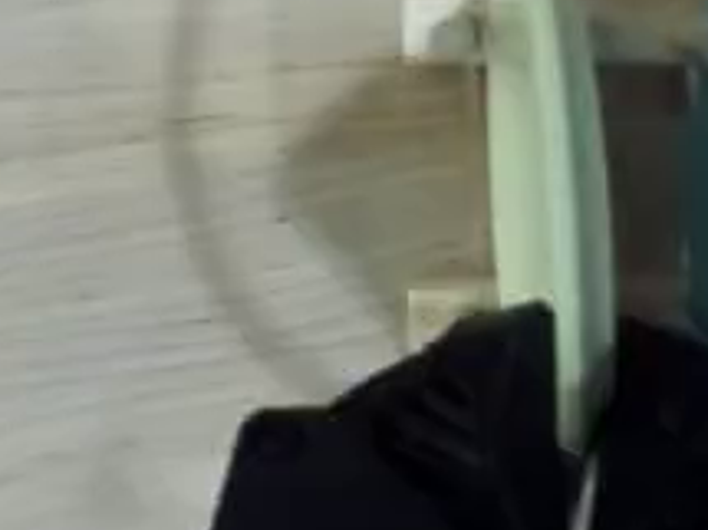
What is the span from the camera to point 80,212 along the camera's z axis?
306 mm

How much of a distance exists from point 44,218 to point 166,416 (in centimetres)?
5.6

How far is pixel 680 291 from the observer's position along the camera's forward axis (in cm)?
28.6

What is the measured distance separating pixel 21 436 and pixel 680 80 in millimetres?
185

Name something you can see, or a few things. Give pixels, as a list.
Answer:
- cream plate (551, 146)

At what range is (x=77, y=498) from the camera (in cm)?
32.0

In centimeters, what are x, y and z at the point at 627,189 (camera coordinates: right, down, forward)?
(6.6, -1.8, 28.5)

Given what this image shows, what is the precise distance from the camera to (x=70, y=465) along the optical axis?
0.32m

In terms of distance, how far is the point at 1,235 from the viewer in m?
0.31

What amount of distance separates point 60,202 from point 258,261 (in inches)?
1.92

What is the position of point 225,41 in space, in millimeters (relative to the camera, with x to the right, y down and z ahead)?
(-29, -53, 294)

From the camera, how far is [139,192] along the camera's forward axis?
30.3cm

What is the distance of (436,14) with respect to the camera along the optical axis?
10.60 inches

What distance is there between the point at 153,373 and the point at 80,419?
2.2 cm

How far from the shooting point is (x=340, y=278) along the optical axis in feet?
0.99
